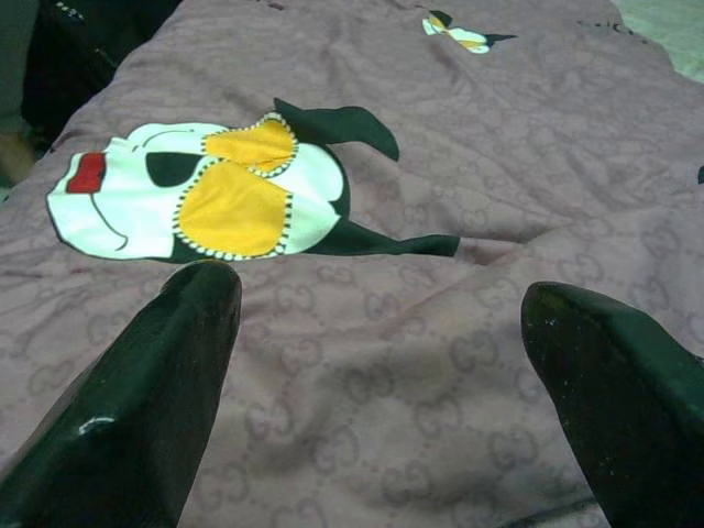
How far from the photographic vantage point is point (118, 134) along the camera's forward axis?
0.329m

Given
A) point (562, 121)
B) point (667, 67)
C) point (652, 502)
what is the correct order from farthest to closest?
point (667, 67) > point (562, 121) > point (652, 502)

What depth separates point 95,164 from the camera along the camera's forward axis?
0.978 feet

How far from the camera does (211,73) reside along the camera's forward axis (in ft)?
1.350

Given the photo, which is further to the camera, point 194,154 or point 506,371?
point 194,154

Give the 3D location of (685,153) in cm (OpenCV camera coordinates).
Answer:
(26.9, -8.8, 36.6)

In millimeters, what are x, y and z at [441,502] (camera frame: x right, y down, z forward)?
(29, 81, 150)

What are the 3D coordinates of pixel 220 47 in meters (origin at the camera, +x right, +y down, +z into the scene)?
(-0.137, -0.218, 0.456)

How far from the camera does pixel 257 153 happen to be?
0.312m

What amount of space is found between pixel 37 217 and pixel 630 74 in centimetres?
57.1

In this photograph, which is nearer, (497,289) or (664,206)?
(497,289)

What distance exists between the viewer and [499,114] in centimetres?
39.4

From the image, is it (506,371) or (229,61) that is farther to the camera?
(229,61)

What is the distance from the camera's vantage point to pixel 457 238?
0.779 feet

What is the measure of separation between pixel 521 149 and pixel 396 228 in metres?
0.154

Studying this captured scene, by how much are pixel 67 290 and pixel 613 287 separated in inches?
8.93

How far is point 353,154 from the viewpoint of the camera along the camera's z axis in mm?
305

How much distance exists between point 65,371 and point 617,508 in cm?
16.7

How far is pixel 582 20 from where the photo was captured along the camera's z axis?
63.1 centimetres

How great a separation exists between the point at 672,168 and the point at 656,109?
113mm

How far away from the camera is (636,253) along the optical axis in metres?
0.182

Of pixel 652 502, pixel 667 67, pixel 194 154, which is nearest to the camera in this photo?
pixel 652 502

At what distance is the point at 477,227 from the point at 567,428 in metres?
0.191
